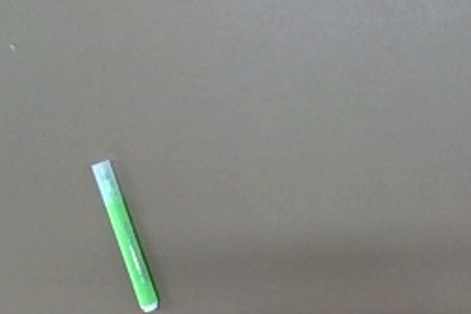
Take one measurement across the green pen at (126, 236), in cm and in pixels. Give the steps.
Real span ≈ 13.2 cm
Endpoints: (101, 162), (153, 312)
Span in the image = √((153 - 101)² + (312 - 162)²) = 159 px
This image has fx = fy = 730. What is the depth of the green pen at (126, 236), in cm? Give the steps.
Distance from the camera = focal length × real span / span in the image = 730 × 13.2 / 159 = 60.6 cm
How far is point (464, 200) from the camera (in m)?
0.592
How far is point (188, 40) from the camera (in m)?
0.583
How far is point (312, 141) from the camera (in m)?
0.591
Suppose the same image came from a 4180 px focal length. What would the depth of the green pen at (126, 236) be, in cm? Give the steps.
Distance from the camera = focal length × real span / span in the image = 4180 × 13.2 / 159 = 347.0 cm
